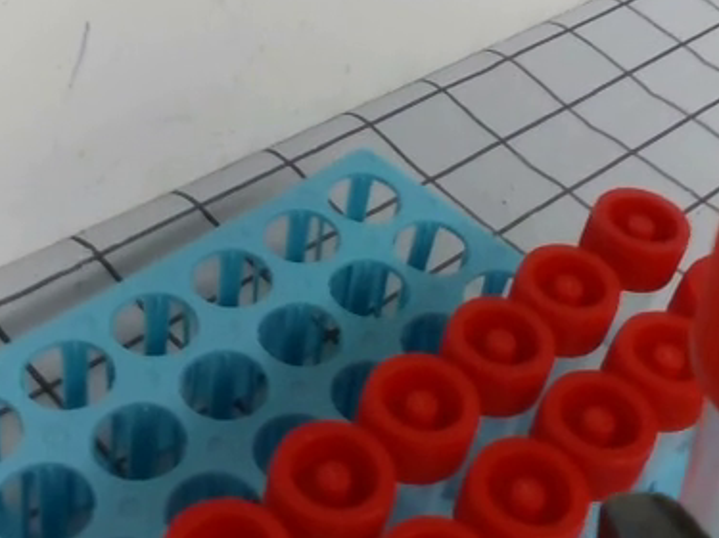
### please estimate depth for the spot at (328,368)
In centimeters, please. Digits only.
35.8

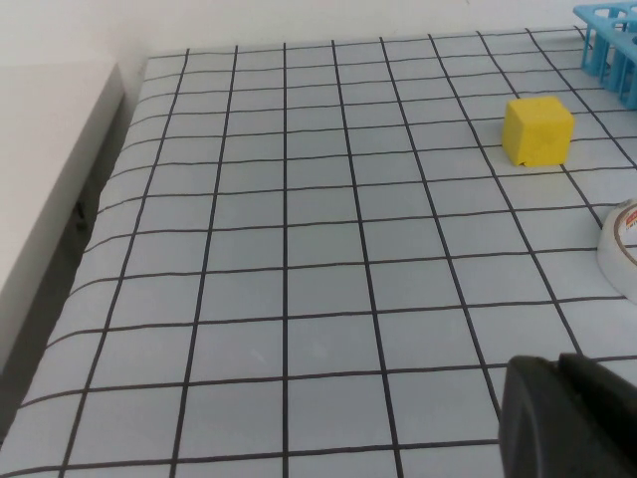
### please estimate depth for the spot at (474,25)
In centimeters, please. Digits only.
67.2

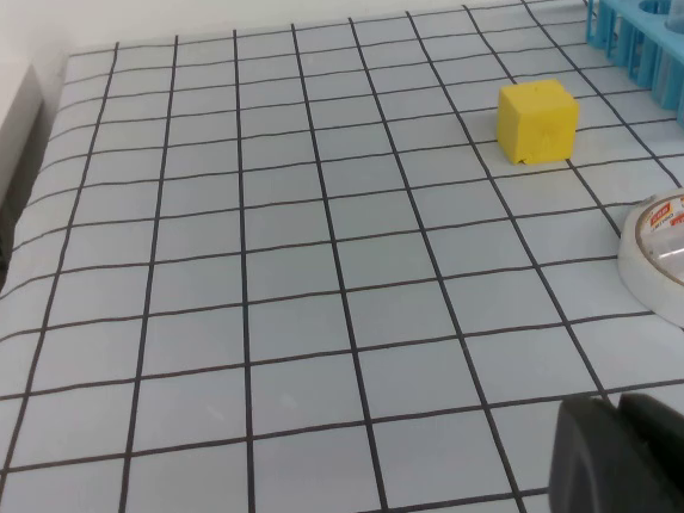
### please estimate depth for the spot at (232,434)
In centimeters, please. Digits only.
31.1

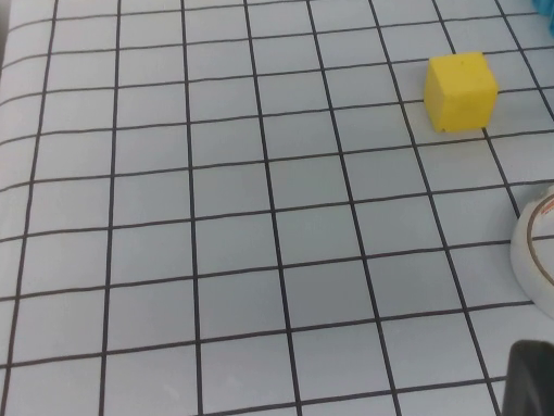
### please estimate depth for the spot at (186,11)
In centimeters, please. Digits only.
56.3

